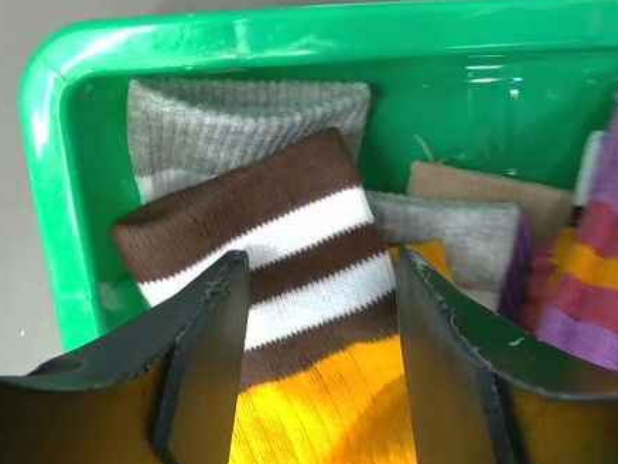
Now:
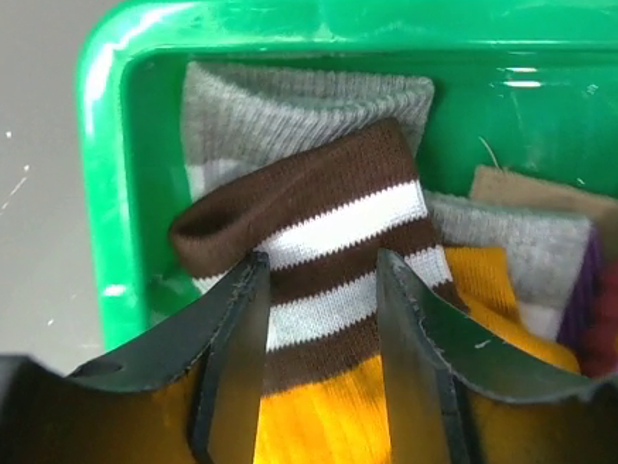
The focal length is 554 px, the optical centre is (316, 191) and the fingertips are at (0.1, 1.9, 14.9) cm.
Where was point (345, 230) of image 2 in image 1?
[293, 238]
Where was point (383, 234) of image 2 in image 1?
[330, 240]
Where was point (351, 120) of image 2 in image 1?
[289, 126]
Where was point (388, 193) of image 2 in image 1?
[332, 198]
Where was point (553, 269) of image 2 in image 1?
[487, 256]
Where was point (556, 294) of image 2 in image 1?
[491, 279]
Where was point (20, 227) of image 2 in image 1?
out of view
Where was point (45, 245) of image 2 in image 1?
[13, 260]
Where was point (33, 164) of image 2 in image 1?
out of view
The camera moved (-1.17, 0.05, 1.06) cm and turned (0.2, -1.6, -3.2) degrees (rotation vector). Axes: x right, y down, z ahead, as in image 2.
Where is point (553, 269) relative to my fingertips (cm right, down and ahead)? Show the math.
In image 1: (487, 256)
Lens distortion: small
Without the rotation = (487, 256) rotated by (-0.2, 1.6, 3.2) degrees = (500, 269)
Disparity in x = 500 - 553 = -53 px
Pixels from centre = 500 - 316 = 184 px
Depth = (focal length * move right - pixels from centre * move ahead) / disparity = (554 * (-1.17) - 184 * 1.06) / (-53) = (-648.18 - 195.04) / (-53) = -843.22 / (-53) = 15.9 cm
Right of the camera = (x - centre x) * depth / focal length = (553 - 316) * 15.9 / 554 = 6.8 cm
Down from the camera = (y - centre y) * depth / focal length = (269 - 191) * 15.9 / 554 = 2.2 cm
From the fingertips = (right, down, depth) - fingertips = (6.8, 2.2, 15.9) - (0.1, 1.9, 14.9) = (6.7, 0.3, 1.0) cm
Is that point where the fingertips would close? no
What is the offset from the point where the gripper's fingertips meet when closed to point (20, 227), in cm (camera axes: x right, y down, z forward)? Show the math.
In image 1: out of view, so can't triangulate
Estimated depth ≈ 18.8 cm
Right of the camera ≈ -10.2 cm
Down from the camera ≈ 1.2 cm
From the fingertips = (right, down, depth) - fingertips = (-10.2, 1.2, 18.8) - (0.1, 1.9, 14.9) = (-10.3, -0.7, 3.9) cm
Is that point where the fingertips would close? no
